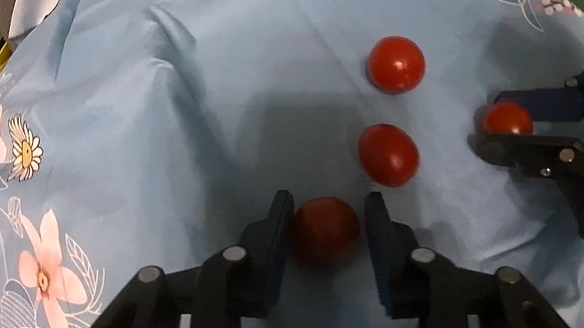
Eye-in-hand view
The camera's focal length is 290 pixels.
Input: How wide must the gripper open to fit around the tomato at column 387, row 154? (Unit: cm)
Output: approximately 2.5 cm
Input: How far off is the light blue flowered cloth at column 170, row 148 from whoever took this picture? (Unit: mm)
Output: approximately 119 mm
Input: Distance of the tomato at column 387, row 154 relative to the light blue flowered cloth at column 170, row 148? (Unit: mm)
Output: approximately 99 mm
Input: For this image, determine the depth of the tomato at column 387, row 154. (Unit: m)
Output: approximately 0.122 m
